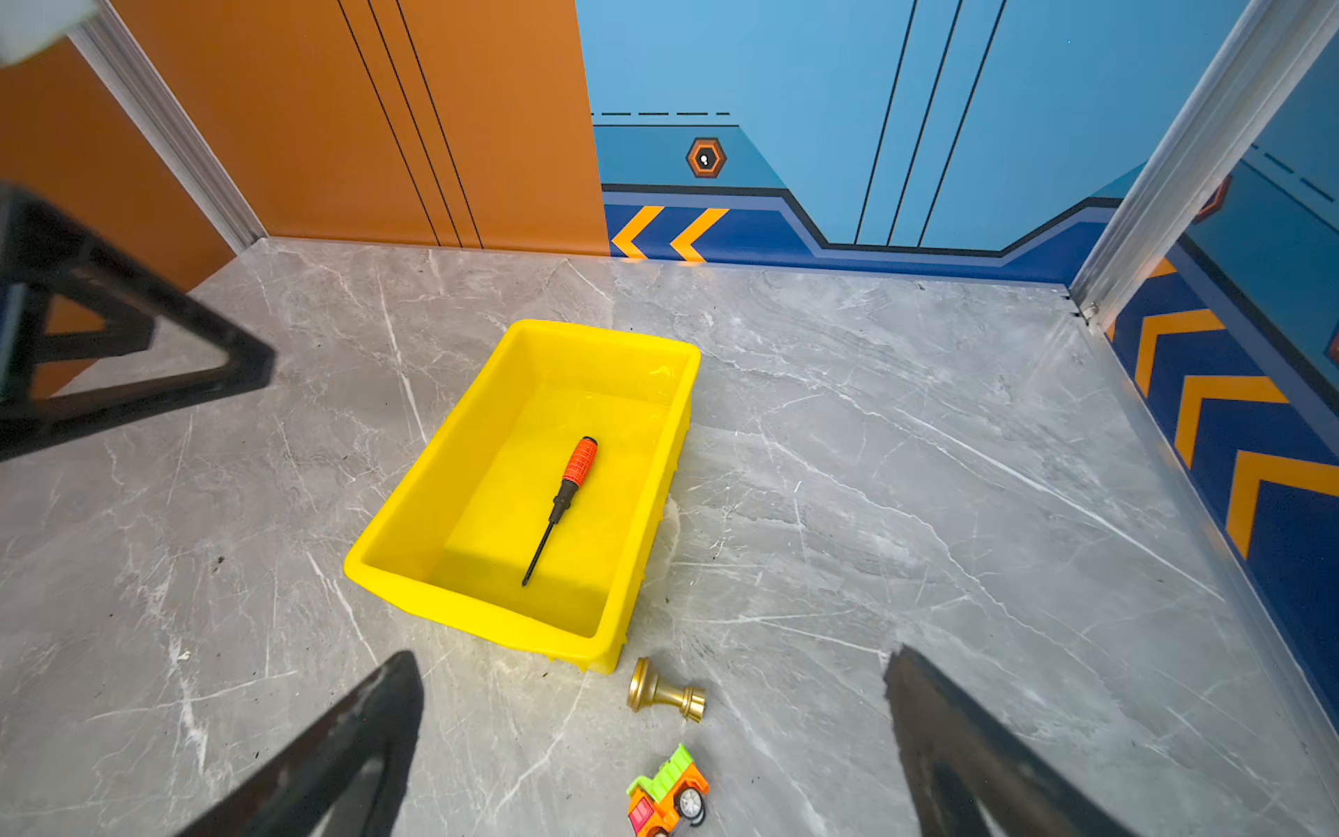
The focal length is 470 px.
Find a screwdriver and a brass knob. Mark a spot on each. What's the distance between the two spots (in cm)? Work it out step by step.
Screwdriver: at (569, 485), depth ≈ 38.4 cm
Brass knob: at (662, 692), depth ≈ 28.1 cm
Gap in the image plane ≈ 12.4 cm
Depth gap = 38.4 - 28.1 = 10.3 cm
Distance = sqrt(gap in the image plane^2 + depth gap^2) = sqrt(12.4^2 + 10.3^2) = 16.1 cm
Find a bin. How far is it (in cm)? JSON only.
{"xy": [471, 617], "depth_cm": 26.2}
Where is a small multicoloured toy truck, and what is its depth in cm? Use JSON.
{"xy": [667, 793], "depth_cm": 24.5}
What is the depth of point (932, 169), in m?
0.500
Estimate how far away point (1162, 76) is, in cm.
40.9
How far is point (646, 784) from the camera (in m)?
0.248
